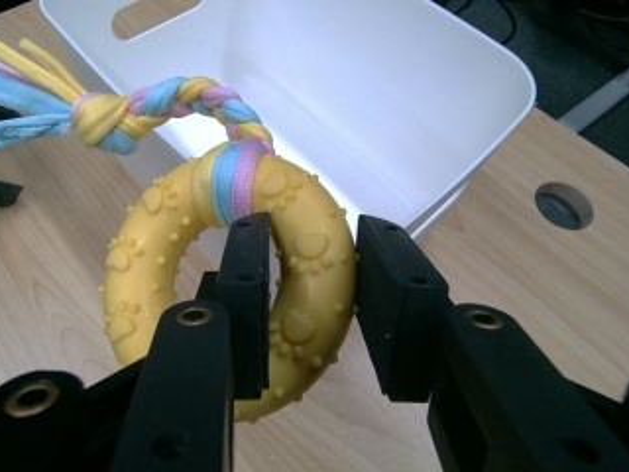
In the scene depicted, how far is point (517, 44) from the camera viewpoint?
1556 millimetres

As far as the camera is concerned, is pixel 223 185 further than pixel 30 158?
No

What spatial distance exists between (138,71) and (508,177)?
332 mm

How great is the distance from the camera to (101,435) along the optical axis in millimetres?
59

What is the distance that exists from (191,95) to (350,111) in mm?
220

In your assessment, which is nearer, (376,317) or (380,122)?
(376,317)

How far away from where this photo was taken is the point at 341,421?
0.281 meters

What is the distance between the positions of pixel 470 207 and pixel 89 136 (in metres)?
0.311

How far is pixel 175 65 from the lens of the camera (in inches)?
14.08

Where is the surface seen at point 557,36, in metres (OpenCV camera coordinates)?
(0.865, -0.717, 1.601)

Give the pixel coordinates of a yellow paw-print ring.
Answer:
(185, 286)

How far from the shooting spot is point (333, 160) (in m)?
0.377

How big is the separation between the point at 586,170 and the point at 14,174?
20.13 inches

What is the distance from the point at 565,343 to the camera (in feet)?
1.075

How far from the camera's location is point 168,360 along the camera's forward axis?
0.059m

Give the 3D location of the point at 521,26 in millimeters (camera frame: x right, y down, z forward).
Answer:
(746, -760, 1607)

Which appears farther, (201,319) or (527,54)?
(527,54)

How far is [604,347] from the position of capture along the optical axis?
33.0 cm
